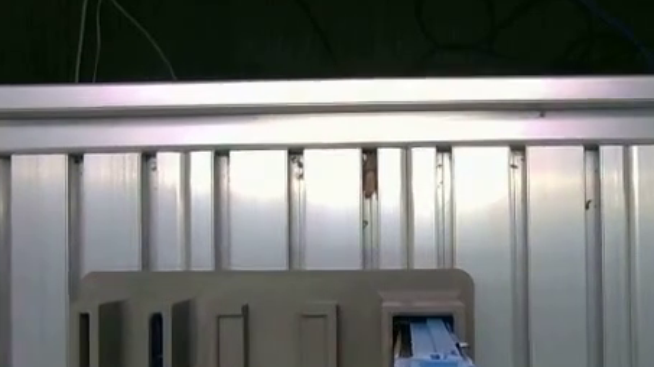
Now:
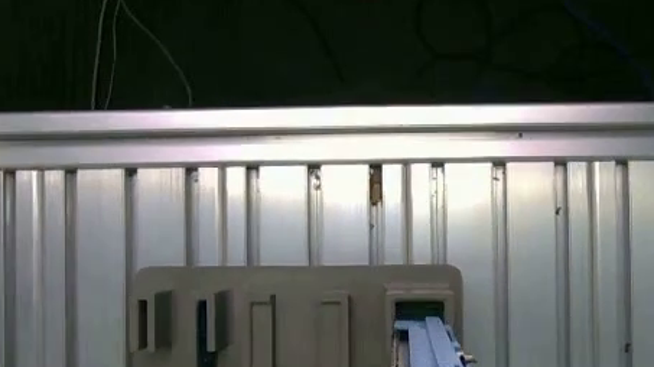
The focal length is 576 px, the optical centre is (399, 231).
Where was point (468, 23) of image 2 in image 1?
[471, 12]
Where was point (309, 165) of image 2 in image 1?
[290, 150]
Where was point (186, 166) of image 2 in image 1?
[143, 151]
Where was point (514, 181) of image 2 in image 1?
[536, 169]
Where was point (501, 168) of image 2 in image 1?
[520, 153]
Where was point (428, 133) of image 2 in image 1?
[431, 111]
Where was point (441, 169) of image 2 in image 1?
[448, 155]
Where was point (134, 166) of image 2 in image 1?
[80, 152]
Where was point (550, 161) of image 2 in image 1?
[579, 144]
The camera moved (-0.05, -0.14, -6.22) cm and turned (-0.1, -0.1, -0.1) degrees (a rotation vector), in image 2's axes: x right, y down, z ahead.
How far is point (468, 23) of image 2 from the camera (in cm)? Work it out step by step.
In image 1: (471, 12)
Lens distortion: small
Without the rotation = (471, 12) rotated by (0.1, 0.1, 0.1) degrees = (472, 11)
Parallax in y = 11 - 23 = -12 px
Pixels from centre = 11 - 231 = -220 px
Depth = (focal length * move down - pixels from centre * move ahead) / parallax = (576 * (-0.14) - (-220) * (-6.22)) / (-12) = (-80.64 - 1368.4) / (-12) = -1449.04 / (-12) = 120.8 cm
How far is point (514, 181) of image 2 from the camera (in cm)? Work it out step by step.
In image 1: (536, 169)
Lens distortion: small
Without the rotation = (536, 169) rotated by (0.1, 0.1, 0.1) degrees = (537, 168)
Parallax in x = 537 - 514 = 23 px
Pixels from centre = 537 - 399 = 138 px
Depth = (focal length * move right - pixels from centre * move ahead) / parallax = (576 * (-0.05) - 138 * (-6.22)) / 23 = (-28.8 - (-858.36)) / 23 = 829.56 / 23 = 36.1 cm
